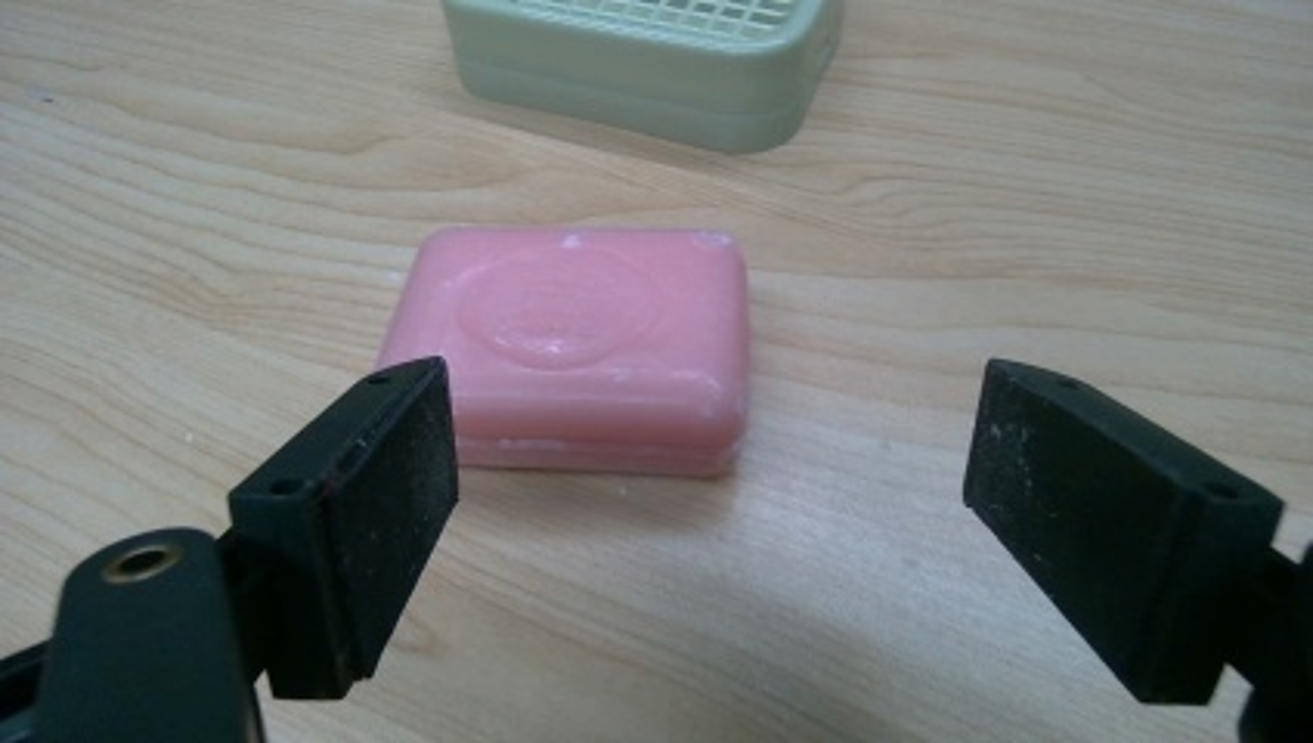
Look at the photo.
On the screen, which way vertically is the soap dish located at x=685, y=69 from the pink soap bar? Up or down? up
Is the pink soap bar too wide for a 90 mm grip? no
